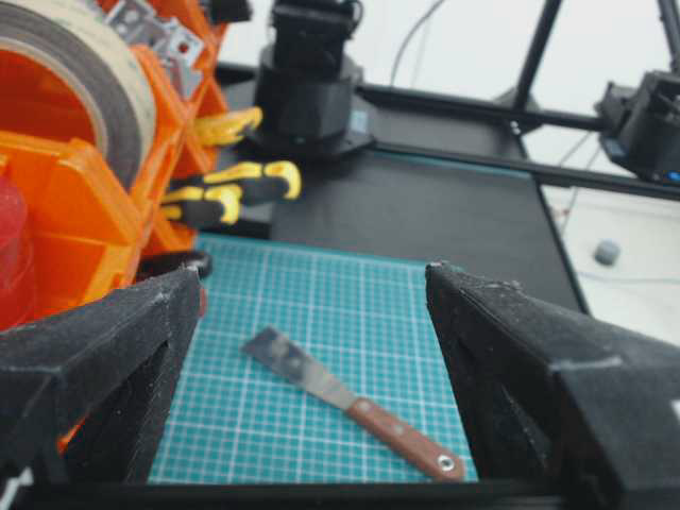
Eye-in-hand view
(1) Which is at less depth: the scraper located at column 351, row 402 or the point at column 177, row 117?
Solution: the point at column 177, row 117
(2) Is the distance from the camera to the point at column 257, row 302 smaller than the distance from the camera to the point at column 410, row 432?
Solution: nope
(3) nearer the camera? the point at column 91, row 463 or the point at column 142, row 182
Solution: the point at column 91, row 463
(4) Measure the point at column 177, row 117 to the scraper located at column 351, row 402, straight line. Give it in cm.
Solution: 27.8 centimetres
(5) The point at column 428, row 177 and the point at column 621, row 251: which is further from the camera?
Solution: the point at column 621, row 251
